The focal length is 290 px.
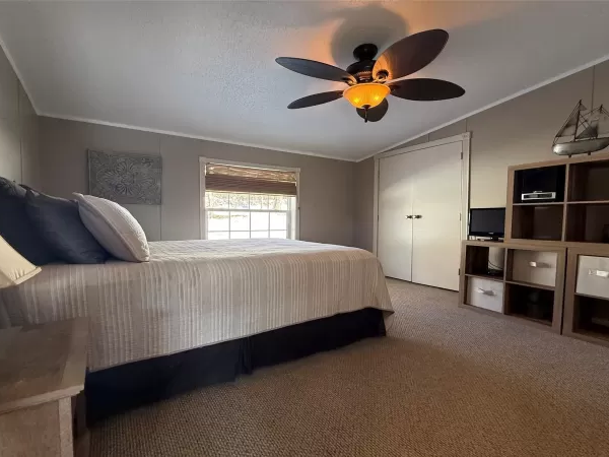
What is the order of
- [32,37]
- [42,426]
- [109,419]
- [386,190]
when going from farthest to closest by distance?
[386,190], [32,37], [109,419], [42,426]

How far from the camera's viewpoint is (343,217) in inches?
203

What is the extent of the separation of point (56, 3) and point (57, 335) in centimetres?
197

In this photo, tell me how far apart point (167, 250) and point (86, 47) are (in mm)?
1565

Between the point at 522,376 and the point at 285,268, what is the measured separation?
5.17 ft

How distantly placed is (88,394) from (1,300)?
0.53 meters

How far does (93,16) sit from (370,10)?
1771mm

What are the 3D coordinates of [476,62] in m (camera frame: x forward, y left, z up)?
(2.53, -1.55, 1.48)

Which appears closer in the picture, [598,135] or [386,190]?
[598,135]

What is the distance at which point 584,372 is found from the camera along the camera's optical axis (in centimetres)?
174

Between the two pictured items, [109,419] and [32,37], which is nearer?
[109,419]

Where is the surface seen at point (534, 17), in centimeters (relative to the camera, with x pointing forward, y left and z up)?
(204, -168, 153)

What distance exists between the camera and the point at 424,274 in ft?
13.2

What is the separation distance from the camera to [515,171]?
271cm

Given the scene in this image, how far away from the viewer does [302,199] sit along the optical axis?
4.68 metres

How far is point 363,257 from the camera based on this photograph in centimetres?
219

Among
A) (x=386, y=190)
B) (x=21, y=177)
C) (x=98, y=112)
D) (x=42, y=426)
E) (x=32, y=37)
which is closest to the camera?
(x=42, y=426)

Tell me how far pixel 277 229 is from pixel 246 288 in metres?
2.90

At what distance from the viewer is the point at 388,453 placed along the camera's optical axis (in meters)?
1.15

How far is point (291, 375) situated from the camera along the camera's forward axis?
68.1 inches

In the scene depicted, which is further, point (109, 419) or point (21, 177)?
point (21, 177)

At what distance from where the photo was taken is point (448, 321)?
8.64ft

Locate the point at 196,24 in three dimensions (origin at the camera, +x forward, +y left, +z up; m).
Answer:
(2.00, 0.72, 1.37)
